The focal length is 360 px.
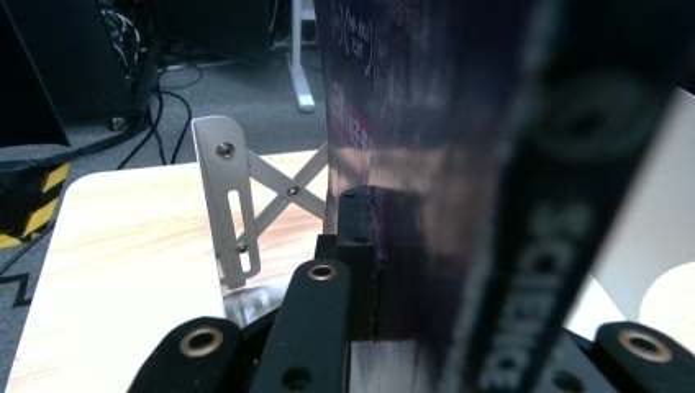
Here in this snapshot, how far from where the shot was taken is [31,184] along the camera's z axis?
1095 millimetres

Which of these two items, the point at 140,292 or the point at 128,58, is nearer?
the point at 140,292

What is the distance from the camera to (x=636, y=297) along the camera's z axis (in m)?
0.31

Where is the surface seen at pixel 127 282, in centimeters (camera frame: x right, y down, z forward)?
(-18.1, 7.0, 29.0)

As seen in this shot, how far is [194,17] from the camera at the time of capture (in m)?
1.65

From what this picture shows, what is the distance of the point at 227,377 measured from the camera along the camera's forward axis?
0.185 feet

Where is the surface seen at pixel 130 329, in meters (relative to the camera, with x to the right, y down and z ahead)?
(-0.164, 0.100, 0.266)

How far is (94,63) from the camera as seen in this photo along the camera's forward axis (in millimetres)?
1165

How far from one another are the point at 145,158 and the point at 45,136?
0.912 feet

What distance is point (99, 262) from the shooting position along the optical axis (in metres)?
0.30

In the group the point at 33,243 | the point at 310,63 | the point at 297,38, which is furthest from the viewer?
the point at 310,63

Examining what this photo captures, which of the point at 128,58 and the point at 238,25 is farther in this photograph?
the point at 238,25

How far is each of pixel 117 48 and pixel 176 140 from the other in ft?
1.16

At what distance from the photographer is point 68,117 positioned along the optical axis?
127.5cm

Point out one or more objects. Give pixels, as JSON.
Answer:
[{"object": "magazine", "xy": [426, 164]}]

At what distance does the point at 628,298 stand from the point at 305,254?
11.43 inches

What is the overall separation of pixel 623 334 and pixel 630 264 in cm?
31.9

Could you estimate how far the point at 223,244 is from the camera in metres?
0.24
